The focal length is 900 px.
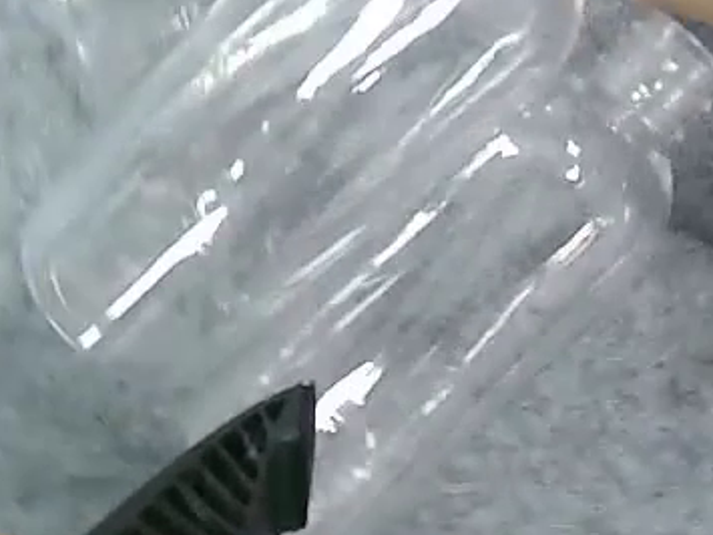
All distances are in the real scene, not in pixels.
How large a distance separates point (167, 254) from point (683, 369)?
0.111m

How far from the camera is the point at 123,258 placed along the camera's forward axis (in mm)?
205

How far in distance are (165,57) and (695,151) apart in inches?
4.35

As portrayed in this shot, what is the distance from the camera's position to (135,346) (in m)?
0.206

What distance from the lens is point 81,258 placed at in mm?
207

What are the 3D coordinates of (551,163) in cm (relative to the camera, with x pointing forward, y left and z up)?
(17.6, -3.8, 2.0)

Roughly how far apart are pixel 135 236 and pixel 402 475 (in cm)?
7.8

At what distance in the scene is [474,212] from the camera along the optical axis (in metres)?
0.182

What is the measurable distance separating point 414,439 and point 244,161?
0.069 meters

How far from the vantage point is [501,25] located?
6.91 inches

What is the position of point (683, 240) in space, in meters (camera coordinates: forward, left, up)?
(0.172, -0.063, 0.005)

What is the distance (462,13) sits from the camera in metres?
0.178

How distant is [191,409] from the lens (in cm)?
20.4

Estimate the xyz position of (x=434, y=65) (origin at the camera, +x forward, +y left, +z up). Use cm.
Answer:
(18.1, -1.6, 4.0)

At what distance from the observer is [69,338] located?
21.1 cm

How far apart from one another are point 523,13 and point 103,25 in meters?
0.090

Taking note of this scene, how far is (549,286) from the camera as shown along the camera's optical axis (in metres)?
0.180
